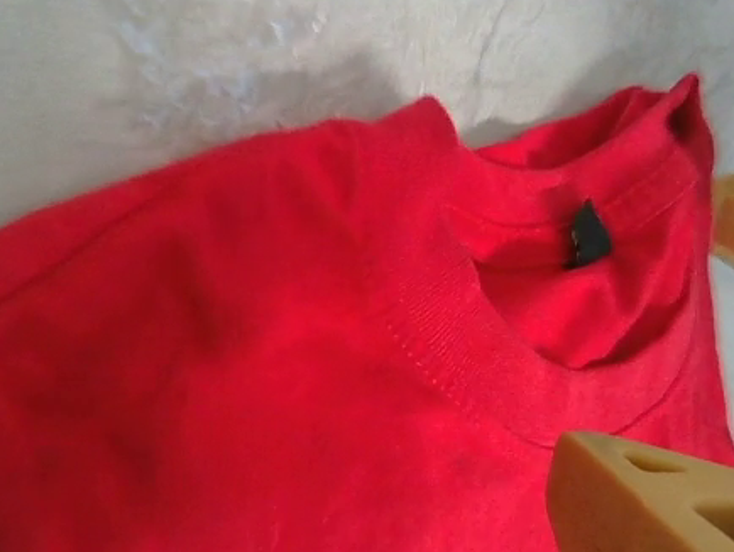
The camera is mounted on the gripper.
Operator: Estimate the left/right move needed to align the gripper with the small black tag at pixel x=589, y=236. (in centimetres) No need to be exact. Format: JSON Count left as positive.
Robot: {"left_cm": -8}
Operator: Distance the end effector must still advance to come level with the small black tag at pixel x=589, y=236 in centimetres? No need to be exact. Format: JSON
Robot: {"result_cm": 9}
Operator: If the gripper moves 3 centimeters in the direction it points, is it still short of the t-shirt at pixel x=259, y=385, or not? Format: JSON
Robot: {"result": false}
